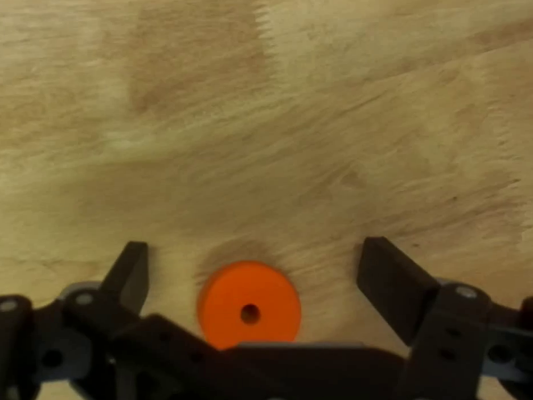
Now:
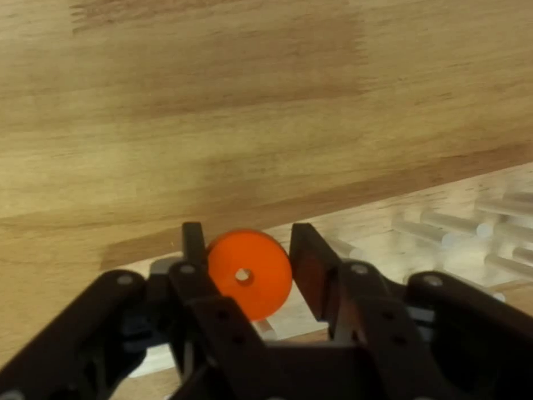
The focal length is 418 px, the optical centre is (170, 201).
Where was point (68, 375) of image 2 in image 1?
on the gripper
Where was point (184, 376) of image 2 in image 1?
on the gripper
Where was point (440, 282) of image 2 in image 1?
on the gripper
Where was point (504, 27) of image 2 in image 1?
out of view
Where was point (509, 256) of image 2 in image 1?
out of view
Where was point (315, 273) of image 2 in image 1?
on the gripper
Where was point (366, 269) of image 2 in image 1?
on the gripper
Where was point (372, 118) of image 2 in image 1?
out of view
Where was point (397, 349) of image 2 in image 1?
on the gripper
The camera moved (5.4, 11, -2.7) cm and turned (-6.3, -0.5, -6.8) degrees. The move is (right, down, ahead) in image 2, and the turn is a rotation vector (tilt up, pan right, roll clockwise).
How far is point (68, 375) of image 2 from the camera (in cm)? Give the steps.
In image 1: it moves with the camera, so can't triangulate
Estimated depth ≈ 8.5 cm
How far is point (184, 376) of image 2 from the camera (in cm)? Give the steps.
In image 1: it moves with the camera, so can't triangulate
Estimated depth ≈ 11.0 cm
